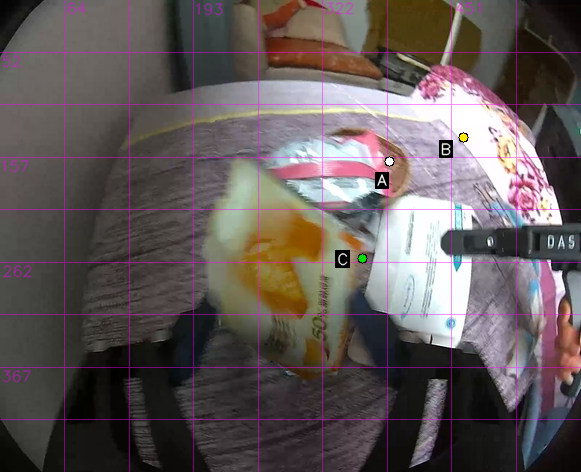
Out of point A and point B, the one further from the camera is point B.
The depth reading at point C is 18 centimetres.
